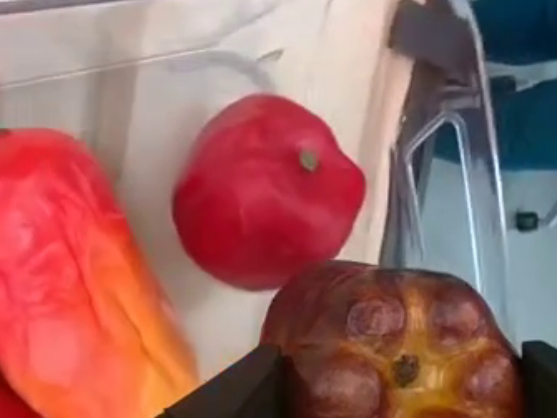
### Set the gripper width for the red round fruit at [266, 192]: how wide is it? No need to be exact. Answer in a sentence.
Side to side, the width of the red round fruit at [266, 192] is about 0.06 m.

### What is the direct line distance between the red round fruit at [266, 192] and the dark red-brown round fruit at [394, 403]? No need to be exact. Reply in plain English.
Straight-line distance, the red round fruit at [266, 192] to the dark red-brown round fruit at [394, 403]: 0.10 m.

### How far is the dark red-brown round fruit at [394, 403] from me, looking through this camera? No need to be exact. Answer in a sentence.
In camera coordinates, the dark red-brown round fruit at [394, 403] has a depth of 0.09 m.

